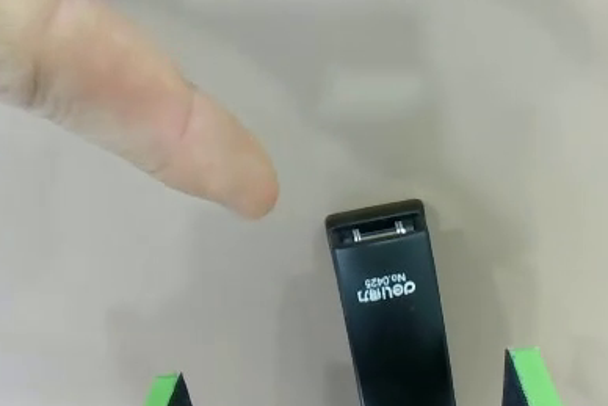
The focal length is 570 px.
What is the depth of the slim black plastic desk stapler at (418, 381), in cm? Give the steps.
Actual span: about 2.8 cm
Opposite edges: (358, 393), (452, 375)
Span in the image = sqrt((452 - 358)^2 + (393 - 375)^2) = 96 px
Depth = focal length * actual span / span in the image = 570 * 2.8 / 96 = 16.6 cm
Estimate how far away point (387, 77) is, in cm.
17.8
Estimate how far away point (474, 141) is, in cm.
18.0
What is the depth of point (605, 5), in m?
0.164
